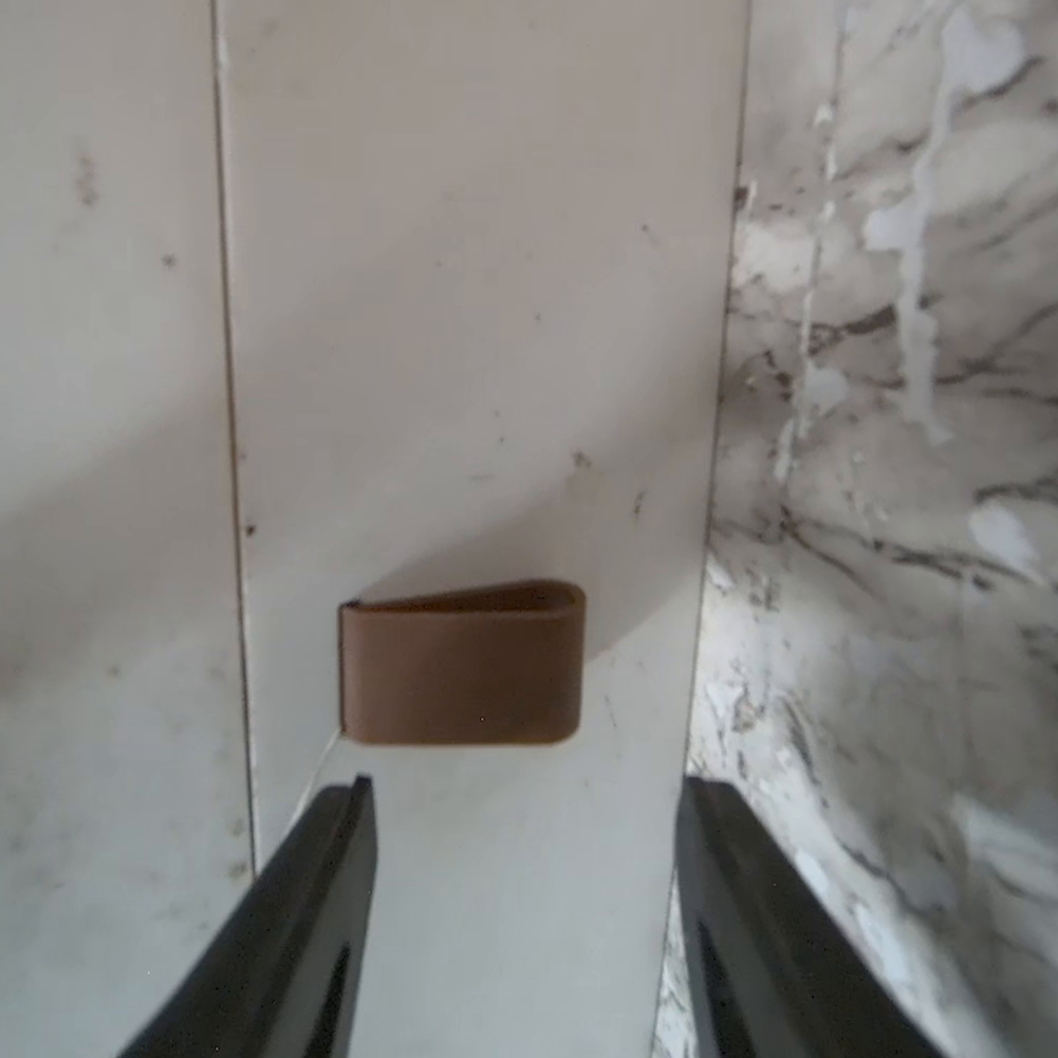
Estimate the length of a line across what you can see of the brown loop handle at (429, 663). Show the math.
True span ≈ 3.6 cm
Edges: (338, 665), (583, 661)
Span in the image = √((583 − 338)² + (665 − 661)²) = 245 px
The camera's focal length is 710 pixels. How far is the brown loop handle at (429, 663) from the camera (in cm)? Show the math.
Distance from the camera = focal length × true span ÷ span in the image = 710 × 3.6 ÷ 245 = 10.4 cm
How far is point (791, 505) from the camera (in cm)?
10.5
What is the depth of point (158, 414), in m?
0.09
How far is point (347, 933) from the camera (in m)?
0.09
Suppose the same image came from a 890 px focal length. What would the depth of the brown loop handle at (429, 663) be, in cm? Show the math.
Distance from the camera = focal length × true span ÷ span in the image = 890 × 3.6 ÷ 245 = 13.1 cm
